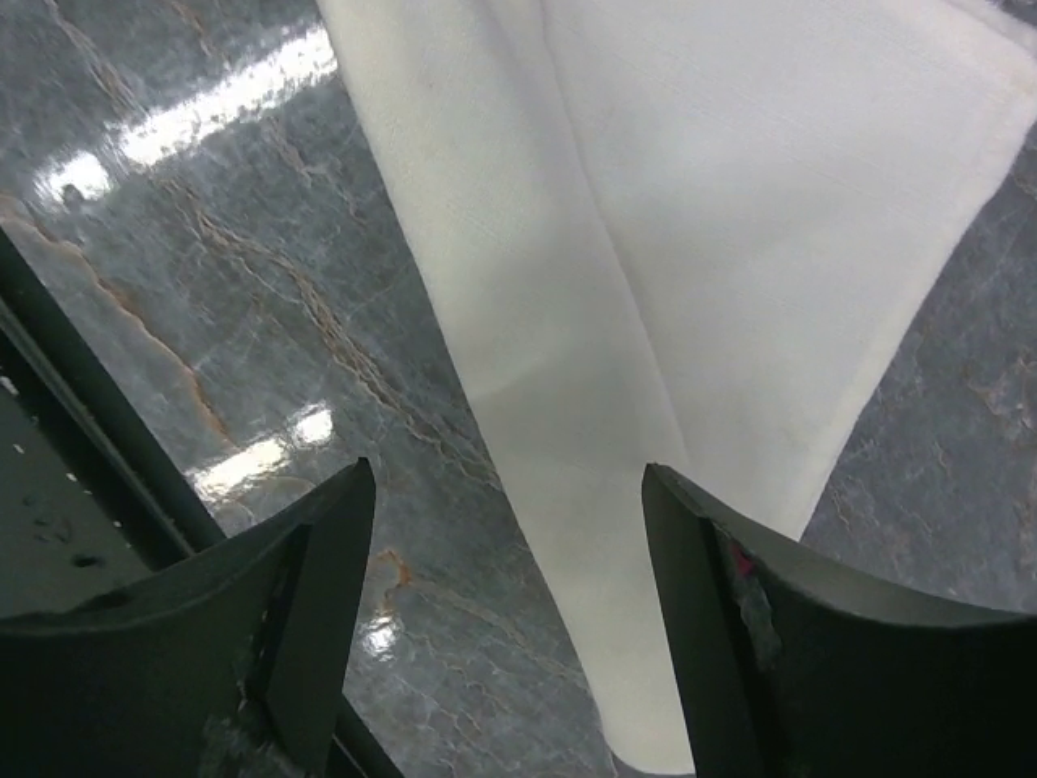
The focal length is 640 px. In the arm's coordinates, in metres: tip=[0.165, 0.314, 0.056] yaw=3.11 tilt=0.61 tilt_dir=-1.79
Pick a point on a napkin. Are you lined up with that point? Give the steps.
Napkin: at (681, 243)
Where the gripper would land, going straight down: (489, 422)
Offset right in the image ≈ 0.055 m
Offset up in the image ≈ 0.052 m
Image right, in the arm's axes = (cos(yaw), sin(yaw)) = (cos(3.11), sin(3.11)) = (-1.000, 0.032)
Image up, in the arm's axes = (-sin(yaw), cos(yaw)) = (-0.032, -1.000)
Move = offset right * image right + offset up * image up = 0.055 * (-1.000, 0.032) + 0.052 * (-0.032, -1.000) = (-0.057, -0.050) m
Goal = tip + move = (0.165, 0.314) + (-0.057, -0.050) = (0.108, 0.264) m
Length of the move = sqrt((-0.057)^2 + (-0.050)^2) = 0.076 m
Lined up (within 0.02 m)? 0.076 >= 0.02, so no
